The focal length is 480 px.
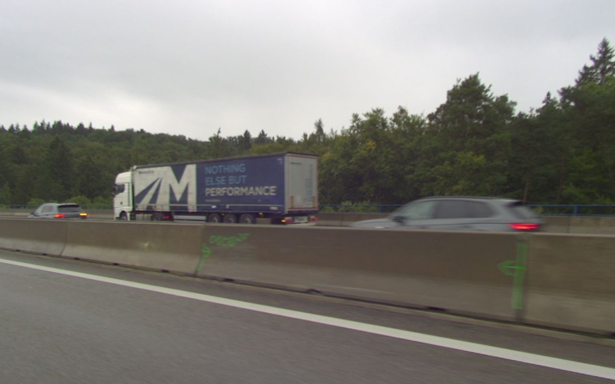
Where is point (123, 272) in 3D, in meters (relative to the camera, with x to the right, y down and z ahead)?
(-4.19, 1.79, 10.77)

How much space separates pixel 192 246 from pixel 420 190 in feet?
121

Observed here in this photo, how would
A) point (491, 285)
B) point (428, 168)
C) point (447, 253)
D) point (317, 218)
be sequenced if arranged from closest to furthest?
point (491, 285) → point (447, 253) → point (317, 218) → point (428, 168)

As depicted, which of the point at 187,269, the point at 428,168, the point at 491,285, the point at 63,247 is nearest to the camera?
the point at 491,285

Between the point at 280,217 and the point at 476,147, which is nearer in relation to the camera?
the point at 280,217

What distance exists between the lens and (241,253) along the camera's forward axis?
874 centimetres

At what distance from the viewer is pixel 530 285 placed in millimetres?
5584

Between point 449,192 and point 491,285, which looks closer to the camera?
point 491,285

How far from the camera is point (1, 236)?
1626 centimetres

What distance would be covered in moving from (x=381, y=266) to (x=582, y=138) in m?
39.7

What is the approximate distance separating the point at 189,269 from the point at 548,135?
3607 centimetres

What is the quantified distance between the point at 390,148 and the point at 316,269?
36147mm

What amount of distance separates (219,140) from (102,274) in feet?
176

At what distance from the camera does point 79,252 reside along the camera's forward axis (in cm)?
1248

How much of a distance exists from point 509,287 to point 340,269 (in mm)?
2423

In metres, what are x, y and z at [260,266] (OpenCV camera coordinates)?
(-0.82, 1.26, 8.35)

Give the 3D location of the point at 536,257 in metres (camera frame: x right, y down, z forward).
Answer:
(2.60, 0.72, 5.57)

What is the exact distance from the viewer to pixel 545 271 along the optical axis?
218 inches

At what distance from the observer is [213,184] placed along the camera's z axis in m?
27.0

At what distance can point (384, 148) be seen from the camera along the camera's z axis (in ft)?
141

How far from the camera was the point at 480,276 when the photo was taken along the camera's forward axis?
5.94 metres

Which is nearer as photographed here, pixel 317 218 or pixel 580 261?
pixel 580 261

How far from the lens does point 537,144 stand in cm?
3877
